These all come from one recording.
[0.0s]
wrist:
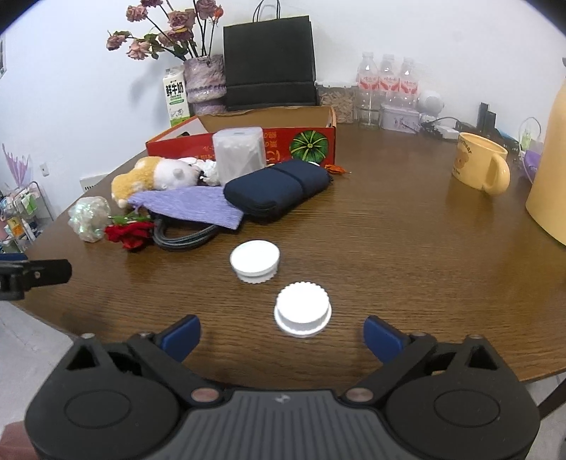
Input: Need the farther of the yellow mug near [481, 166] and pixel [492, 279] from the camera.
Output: yellow mug near [481, 166]
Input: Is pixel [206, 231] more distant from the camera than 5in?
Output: Yes
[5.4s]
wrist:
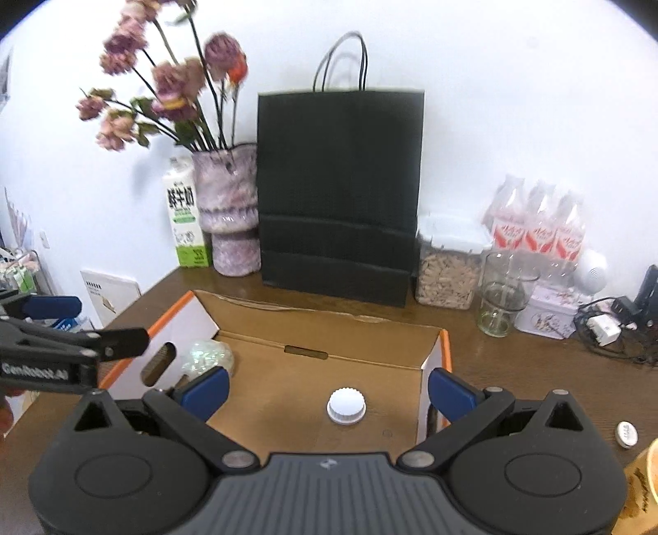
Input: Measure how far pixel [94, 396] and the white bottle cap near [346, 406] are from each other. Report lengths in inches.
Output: 10.4
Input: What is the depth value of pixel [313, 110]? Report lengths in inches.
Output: 14.8
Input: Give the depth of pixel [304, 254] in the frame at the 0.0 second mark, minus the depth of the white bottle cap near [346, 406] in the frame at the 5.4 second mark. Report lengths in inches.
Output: -2.3
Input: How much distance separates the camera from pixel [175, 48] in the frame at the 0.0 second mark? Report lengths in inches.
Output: 21.8
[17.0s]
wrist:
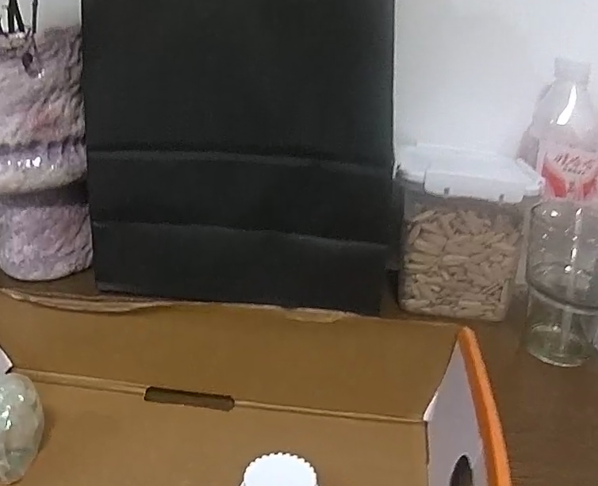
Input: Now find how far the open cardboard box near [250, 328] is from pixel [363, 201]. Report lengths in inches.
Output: 6.3
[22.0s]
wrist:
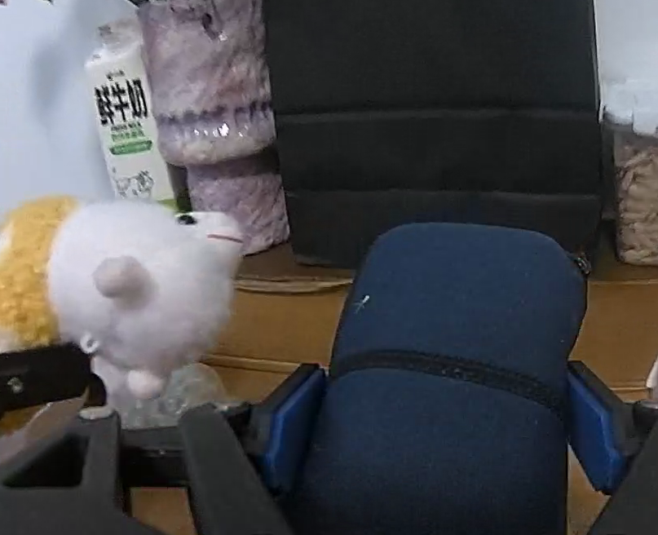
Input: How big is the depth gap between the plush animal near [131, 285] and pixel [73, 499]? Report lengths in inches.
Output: 4.2
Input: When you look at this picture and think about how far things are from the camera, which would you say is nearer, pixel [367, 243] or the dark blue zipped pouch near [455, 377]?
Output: dark blue zipped pouch near [455, 377]
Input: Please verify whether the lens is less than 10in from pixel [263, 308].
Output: No
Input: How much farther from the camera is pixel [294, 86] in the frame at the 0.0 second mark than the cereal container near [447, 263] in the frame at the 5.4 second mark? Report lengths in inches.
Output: 6.9
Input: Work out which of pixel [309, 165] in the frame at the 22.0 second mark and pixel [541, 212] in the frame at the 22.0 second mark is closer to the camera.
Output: pixel [541, 212] in the frame at the 22.0 second mark
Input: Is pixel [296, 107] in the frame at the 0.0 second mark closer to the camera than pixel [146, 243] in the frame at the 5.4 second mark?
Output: Yes
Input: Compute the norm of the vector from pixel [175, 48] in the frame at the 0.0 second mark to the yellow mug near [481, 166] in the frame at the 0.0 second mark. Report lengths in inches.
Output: 32.6
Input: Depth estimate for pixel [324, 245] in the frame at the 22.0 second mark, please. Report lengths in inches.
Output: 20.2
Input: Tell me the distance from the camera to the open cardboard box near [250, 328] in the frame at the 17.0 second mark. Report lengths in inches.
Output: 13.4
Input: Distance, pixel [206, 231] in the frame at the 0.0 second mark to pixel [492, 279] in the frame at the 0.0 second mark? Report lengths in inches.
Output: 11.7
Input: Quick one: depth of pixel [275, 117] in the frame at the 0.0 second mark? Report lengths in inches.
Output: 21.6
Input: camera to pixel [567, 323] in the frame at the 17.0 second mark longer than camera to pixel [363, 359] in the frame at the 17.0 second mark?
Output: Yes
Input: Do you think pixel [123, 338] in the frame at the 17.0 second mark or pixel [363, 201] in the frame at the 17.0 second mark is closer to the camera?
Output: pixel [123, 338] in the frame at the 17.0 second mark
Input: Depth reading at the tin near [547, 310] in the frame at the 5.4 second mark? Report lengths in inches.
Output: 15.4
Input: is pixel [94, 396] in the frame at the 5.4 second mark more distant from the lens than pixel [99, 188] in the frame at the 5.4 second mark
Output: No
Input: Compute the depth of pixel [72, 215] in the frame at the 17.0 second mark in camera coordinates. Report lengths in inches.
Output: 20.9
